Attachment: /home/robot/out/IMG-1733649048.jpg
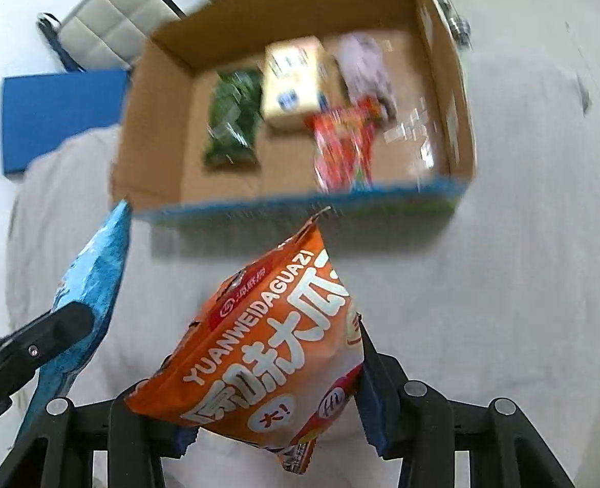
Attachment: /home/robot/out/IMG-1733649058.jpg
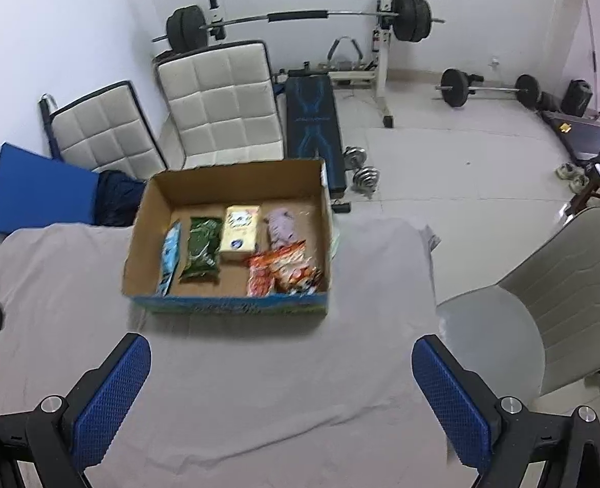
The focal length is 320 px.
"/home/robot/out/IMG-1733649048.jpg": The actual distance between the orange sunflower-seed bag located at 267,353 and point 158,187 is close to 32.8 centimeters.
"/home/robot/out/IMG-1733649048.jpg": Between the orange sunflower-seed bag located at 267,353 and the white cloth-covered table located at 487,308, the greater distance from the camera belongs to the white cloth-covered table.
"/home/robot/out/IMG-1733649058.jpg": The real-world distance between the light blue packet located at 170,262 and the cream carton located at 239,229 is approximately 14.0 centimeters.
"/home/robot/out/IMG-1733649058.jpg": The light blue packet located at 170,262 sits 53.4 centimeters from the camera.
